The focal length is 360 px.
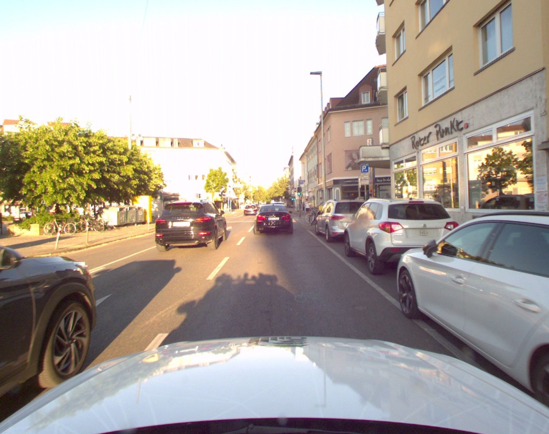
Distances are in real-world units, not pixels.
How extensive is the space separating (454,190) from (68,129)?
2287 centimetres

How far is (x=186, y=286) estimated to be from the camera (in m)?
6.66

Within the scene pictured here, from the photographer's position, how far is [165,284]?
6788mm

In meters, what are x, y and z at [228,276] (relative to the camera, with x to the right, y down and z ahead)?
(-0.97, 1.22, 7.47)

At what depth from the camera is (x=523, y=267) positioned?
2565mm

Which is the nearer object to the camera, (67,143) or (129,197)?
(67,143)

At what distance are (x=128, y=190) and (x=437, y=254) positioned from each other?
2758 cm

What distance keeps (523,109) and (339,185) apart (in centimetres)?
2905

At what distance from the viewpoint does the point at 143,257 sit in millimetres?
10771

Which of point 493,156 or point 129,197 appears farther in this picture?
point 129,197

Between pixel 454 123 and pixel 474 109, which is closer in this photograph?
pixel 474 109

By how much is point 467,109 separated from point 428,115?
117 inches

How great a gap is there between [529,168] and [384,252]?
553 cm

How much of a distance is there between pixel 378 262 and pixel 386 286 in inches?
35.1

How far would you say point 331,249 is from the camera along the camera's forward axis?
11.5 metres

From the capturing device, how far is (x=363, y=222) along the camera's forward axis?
832cm

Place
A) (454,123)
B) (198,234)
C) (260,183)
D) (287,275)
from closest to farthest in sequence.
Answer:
1. (287,275)
2. (198,234)
3. (454,123)
4. (260,183)

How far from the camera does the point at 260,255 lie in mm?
10387

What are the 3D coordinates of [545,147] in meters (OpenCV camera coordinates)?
(6.32, -1.60, 8.28)

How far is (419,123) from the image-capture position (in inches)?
608

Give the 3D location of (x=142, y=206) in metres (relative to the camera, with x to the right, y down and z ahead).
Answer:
(-11.41, -0.94, 30.64)

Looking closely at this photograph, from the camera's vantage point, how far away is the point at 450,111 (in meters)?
12.7

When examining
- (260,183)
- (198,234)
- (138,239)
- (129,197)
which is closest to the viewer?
(198,234)
